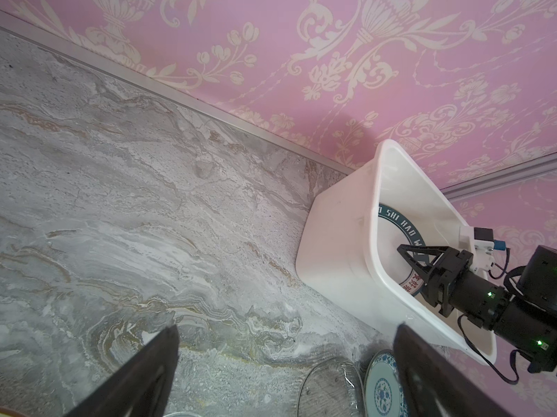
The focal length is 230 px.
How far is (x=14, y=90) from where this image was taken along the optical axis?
272 mm

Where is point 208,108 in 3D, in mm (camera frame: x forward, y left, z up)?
(412, 122, 163)

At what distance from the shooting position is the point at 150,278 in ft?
0.962

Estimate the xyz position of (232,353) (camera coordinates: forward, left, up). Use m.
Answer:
(0.320, 0.062, -0.183)

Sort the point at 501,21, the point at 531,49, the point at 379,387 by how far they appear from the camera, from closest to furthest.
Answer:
the point at 501,21
the point at 531,49
the point at 379,387

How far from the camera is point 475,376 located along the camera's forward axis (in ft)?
2.003

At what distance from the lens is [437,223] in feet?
1.528

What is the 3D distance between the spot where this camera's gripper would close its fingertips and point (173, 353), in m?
0.045

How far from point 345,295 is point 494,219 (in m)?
0.573

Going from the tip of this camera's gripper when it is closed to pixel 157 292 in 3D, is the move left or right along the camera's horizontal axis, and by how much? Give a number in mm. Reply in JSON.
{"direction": "left", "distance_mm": 151}

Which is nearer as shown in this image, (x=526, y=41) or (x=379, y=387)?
(x=526, y=41)

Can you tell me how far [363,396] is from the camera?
0.403m

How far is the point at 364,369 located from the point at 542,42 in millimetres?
558

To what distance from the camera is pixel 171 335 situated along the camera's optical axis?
0.307ft

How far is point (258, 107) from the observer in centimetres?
43.5

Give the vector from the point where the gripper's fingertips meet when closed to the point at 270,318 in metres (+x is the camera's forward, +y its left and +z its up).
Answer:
(0.269, 0.015, -0.110)

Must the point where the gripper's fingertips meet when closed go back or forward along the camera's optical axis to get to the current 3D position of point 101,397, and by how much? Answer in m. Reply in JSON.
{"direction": "back", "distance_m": 0.032}

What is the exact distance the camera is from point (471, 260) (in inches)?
13.80

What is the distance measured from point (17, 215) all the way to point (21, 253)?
0.037 metres

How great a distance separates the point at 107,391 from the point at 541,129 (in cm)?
74.8

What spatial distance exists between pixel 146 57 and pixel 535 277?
58.7cm

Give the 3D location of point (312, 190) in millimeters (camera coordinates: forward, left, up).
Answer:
(494, -72, 36)

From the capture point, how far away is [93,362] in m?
0.247

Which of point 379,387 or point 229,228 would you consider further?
point 379,387

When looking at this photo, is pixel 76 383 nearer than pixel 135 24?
Yes

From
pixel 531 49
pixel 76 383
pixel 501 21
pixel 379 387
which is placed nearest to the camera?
pixel 76 383

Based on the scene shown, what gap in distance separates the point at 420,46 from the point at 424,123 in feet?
0.581
